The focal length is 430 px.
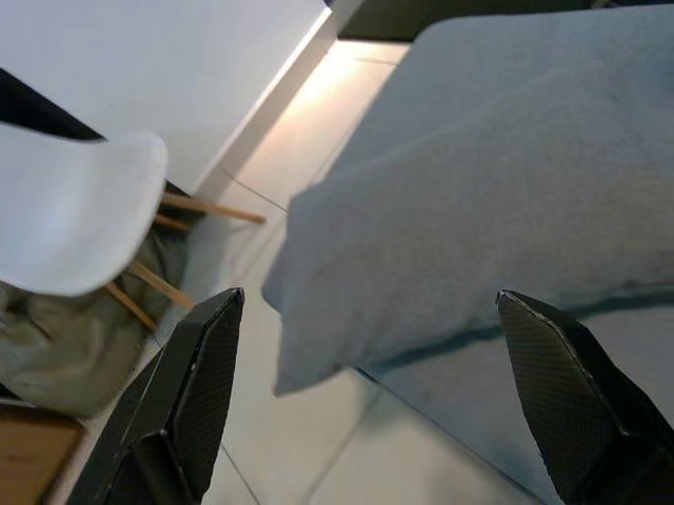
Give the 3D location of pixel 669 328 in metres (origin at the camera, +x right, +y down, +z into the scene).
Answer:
(0.273, 0.067, 0.348)

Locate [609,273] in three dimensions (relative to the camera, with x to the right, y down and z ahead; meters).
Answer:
(0.200, 0.019, 0.310)

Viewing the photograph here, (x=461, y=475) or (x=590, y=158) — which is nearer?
(x=590, y=158)

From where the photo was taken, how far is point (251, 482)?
0.942 m

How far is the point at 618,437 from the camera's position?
6.8cm

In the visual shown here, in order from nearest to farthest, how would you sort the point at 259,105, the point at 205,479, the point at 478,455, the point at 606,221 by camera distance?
1. the point at 205,479
2. the point at 606,221
3. the point at 478,455
4. the point at 259,105

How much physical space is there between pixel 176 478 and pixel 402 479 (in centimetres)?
83.3

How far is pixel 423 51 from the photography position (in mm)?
707

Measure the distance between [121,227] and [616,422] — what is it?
1.008 metres

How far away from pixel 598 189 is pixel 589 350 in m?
0.291

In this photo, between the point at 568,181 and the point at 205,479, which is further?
the point at 568,181

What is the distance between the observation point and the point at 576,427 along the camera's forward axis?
79 millimetres

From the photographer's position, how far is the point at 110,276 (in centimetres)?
87.3

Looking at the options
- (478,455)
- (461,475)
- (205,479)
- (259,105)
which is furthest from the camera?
(259,105)

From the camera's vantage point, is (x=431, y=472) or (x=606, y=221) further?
(x=431, y=472)

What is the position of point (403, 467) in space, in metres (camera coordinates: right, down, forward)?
(0.128, 0.414, 0.798)

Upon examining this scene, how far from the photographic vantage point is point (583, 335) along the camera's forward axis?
0.284 feet

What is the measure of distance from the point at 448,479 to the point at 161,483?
0.816 metres

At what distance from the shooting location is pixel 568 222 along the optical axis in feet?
1.059

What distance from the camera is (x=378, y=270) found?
0.390m

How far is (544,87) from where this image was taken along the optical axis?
1.355 feet

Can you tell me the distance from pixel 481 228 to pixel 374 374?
24.3cm
